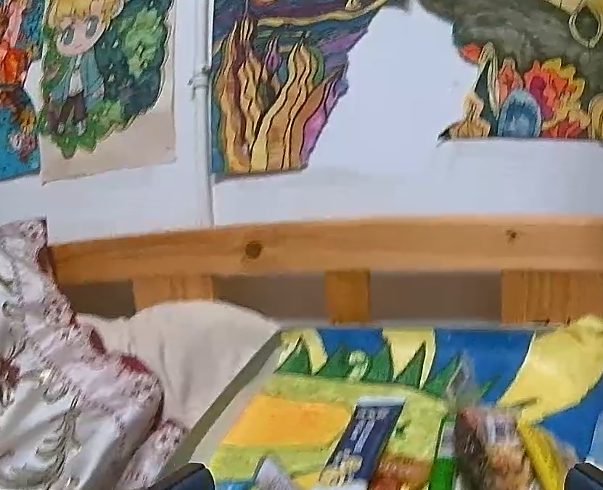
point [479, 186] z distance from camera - 59 cm
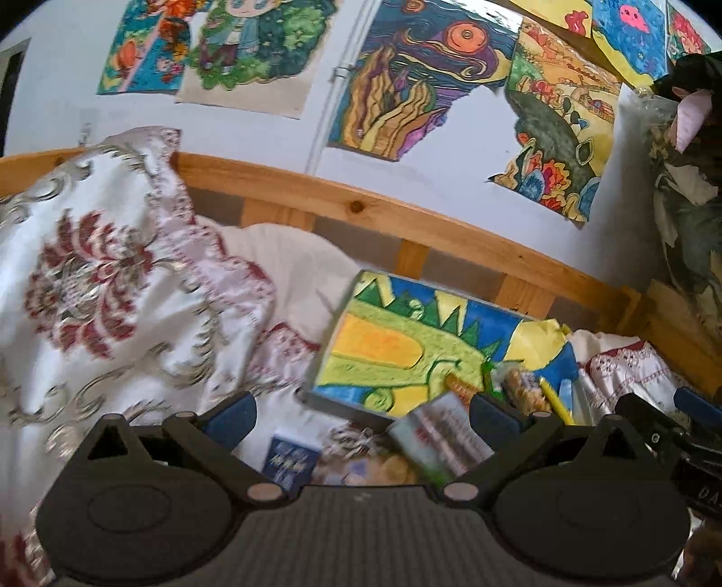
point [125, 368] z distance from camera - 23 cm
